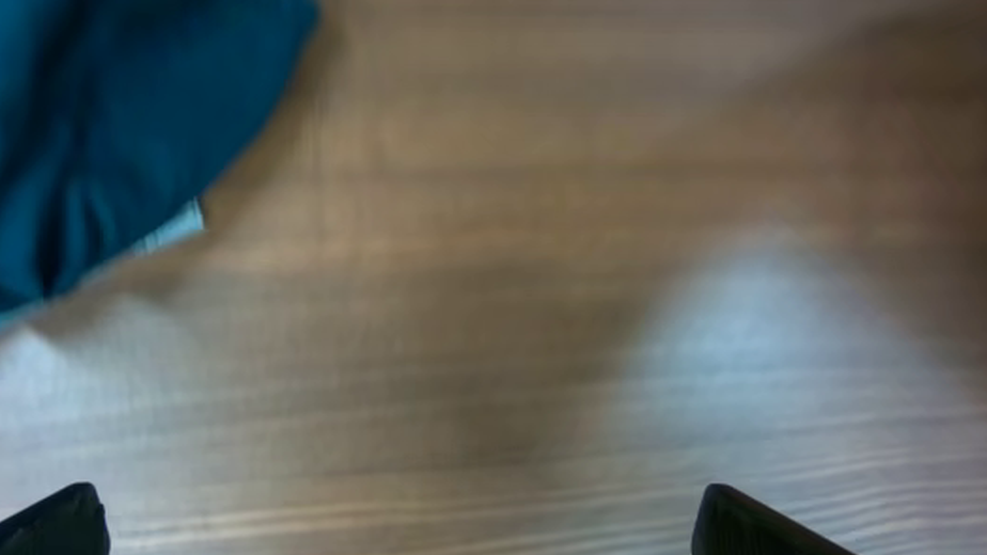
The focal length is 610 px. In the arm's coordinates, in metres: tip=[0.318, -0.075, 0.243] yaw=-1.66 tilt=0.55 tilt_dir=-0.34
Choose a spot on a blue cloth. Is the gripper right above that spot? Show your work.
Blue cloth: pixel (38, 91)
Where the gripper would land: (333, 387)
Error right in the image ~ -0.122 m
Error up in the image ~ 0.124 m
Image right, in the arm's axes = (cos(yaw), sin(yaw)) = (cos(-1.66), sin(-1.66)) = (-0.089, -0.996)
Image up, in the arm's axes = (-sin(yaw), cos(yaw)) = (0.996, -0.089)
Move = error right * image right + error up * image up = -0.122 * (-0.089, -0.996) + 0.124 * (0.996, -0.089) = (0.134, 0.110) m
New position = tip + move = (0.318, -0.075) + (0.134, 0.110) = (0.452, 0.035) m
Length of the move = sqrt(0.134**2 + 0.110**2) = 0.173 m
Lined up (within 0.02 m)? 0.173 >= 0.02, so no
